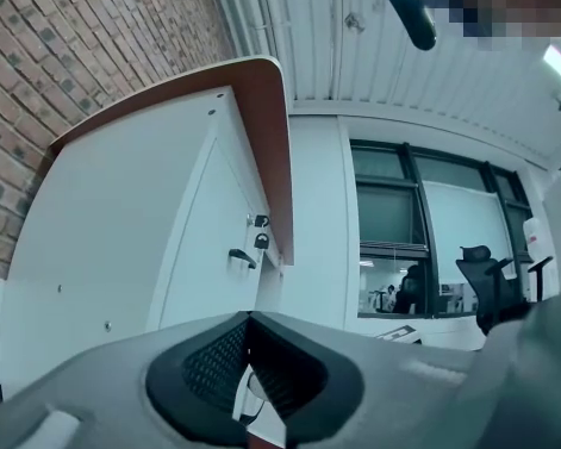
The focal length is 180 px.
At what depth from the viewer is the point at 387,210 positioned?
80.10 inches

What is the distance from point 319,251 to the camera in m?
1.56

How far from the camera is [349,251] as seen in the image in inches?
60.75

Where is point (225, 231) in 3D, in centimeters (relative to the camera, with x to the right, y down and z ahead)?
(-6.4, 0.8, 20.2)

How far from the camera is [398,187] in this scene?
207.0 cm

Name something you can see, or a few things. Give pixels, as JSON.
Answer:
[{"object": "office chair", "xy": [493, 281]}]

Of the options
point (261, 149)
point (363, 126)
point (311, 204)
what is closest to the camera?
point (261, 149)

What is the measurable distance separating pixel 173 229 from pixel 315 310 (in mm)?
1490

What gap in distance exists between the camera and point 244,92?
7.36 inches

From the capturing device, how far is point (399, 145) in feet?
7.68

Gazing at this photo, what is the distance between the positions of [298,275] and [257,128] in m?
1.39

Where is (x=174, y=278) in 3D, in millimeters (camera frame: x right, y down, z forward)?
(-76, 40, 113)

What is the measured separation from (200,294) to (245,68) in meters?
0.24

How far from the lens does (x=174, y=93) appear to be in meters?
0.18

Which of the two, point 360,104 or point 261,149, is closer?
point 261,149

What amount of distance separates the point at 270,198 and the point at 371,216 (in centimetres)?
192.1

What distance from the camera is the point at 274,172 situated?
0.33m

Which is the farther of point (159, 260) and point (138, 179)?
point (138, 179)
